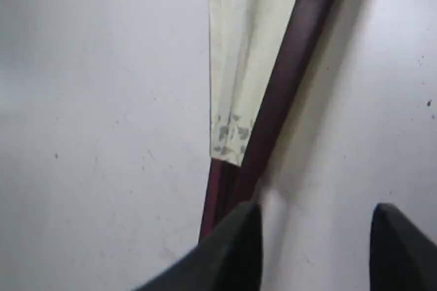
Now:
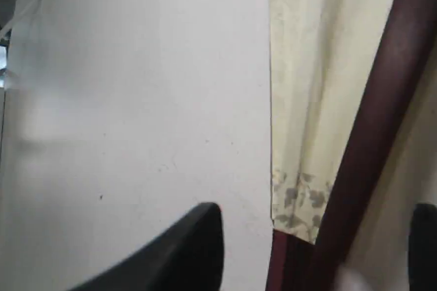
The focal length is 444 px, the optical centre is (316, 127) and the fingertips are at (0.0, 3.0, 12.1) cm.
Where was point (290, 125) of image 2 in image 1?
[224, 80]
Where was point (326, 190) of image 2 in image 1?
[250, 127]
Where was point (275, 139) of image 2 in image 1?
[212, 91]
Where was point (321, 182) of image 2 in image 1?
[246, 120]
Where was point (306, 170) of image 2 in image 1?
[235, 112]
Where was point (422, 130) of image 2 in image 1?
[320, 81]
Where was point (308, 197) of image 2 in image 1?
[237, 132]
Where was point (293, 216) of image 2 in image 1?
[225, 146]
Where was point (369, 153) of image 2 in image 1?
[282, 93]
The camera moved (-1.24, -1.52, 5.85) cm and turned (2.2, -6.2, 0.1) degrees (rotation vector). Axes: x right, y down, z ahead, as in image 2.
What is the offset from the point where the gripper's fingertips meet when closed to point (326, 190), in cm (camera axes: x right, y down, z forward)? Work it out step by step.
In image 1: (250, 127)
Lens distortion: small
Corrected for the turn = (250, 127) rotated by (-2.2, 6.2, -0.1) degrees = (299, 144)
Shift in y = 144 - 190 = -46 px
Pixels from centre = 144 - 127 = 17 px
Depth = (focal length × move down - pixels from centre × move ahead) / shift = (444 × (-1.52) - 17 × 5.85) / (-46) = (-674.88 - 99.45) / (-46) = -774.33 / (-46) = 16.8 cm
Right of the camera = (x - centre x) × depth / focal length = (326 - 316) × 16.8 / 444 = 0.4 cm
Down from the camera = (y - centre y) × depth / focal length = (190 - 127) × 16.8 / 444 = 2.4 cm
From the fingertips = (right, down, depth) - fingertips = (0.4, 2.4, 16.8) - (0.0, 3.0, 12.1) = (0.4, -0.6, 4.7) cm
Is that point where the fingertips would close? no
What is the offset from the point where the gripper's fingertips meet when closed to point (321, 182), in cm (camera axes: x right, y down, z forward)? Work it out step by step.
In image 1: (246, 120)
Lens distortion: small
Corrected for the turn = (246, 120) rotated by (-2.2, 6.2, -0.1) degrees = (295, 137)
Shift in y = 137 - 182 = -45 px
Pixels from centre = 137 - 127 = 10 px
Depth = (focal length × move down - pixels from centre × move ahead) / shift = (444 × (-1.52) - 10 × 5.85) / (-45) = (-674.88 - 58.5) / (-45) = -733.38 / (-45) = 16.3 cm
Right of the camera = (x - centre x) × depth / focal length = (321 - 316) × 16.3 / 444 = 0.2 cm
Down from the camera = (y - centre y) × depth / focal length = (182 - 127) × 16.3 / 444 = 2.0 cm
From the fingertips = (right, down, depth) - fingertips = (0.2, 2.0, 16.3) - (0.0, 3.0, 12.1) = (0.2, -1.0, 4.2) cm
Is that point where the fingertips would close? no
